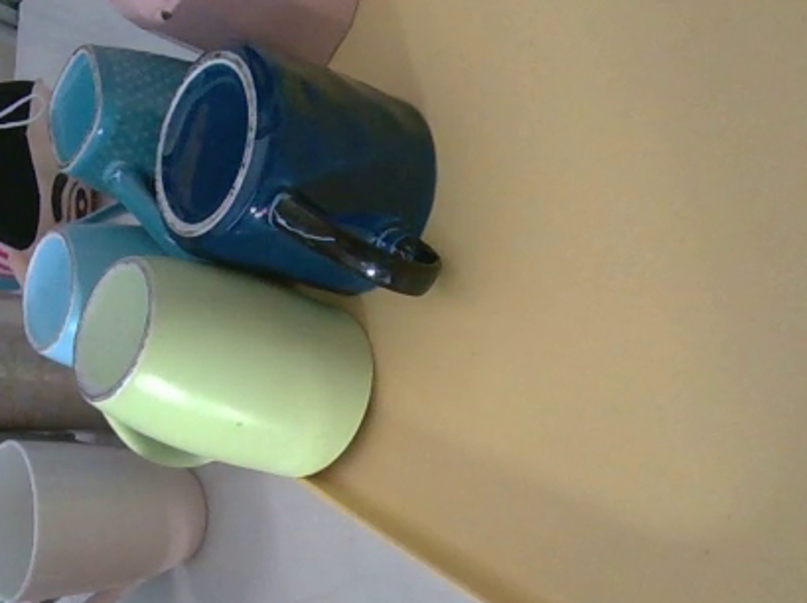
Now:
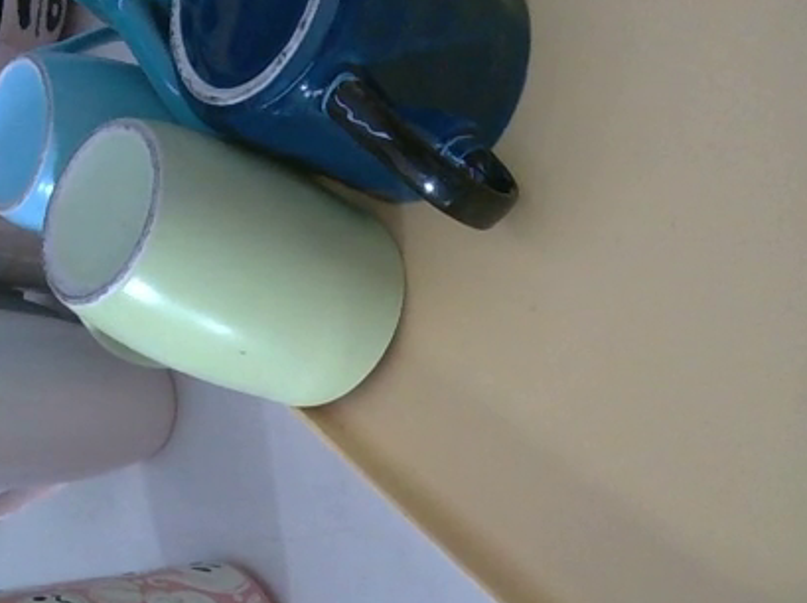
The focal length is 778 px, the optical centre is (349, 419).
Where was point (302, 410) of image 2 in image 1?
[304, 479]
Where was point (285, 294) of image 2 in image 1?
[266, 373]
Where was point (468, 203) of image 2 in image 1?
[402, 276]
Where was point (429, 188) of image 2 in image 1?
[371, 272]
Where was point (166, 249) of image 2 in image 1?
[165, 348]
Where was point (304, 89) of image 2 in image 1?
[254, 211]
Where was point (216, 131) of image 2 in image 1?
[199, 257]
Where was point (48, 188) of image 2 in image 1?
[75, 323]
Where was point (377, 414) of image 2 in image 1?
[368, 471]
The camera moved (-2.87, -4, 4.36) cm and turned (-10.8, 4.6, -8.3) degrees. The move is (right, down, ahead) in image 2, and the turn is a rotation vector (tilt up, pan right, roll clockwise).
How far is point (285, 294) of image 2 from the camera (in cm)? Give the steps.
Same point in image 1: (266, 373)
Lens distortion: small
With the camera's turn undone = (266, 373) rotated by (10.8, -4.6, 8.3) degrees = (217, 205)
Parallax in y = 205 - 294 = -89 px
Pixels from centre = 205 - 419 = -214 px
Depth = (focal length * move down - pixels from centre * move ahead) / parallax = (778 * (-4) - (-214) * 4.36) / (-89) = (-3112 - (-933.04)) / (-89) = -2178.96 / (-89) = 24.5 cm
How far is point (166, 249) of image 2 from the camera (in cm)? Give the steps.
Same point in image 1: (165, 348)
Lens distortion: small
With the camera's turn undone = (165, 348) rotated by (10.8, -4.6, 8.3) degrees = (113, 160)
Parallax in y = 160 - 249 = -89 px
Pixels from centre = 160 - 419 = -259 px
Depth = (focal length * move down - pixels from centre * move ahead) / parallax = (778 * (-4) - (-259) * 4.36) / (-89) = (-3112 - (-1129.24)) / (-89) = -1982.76 / (-89) = 22.3 cm
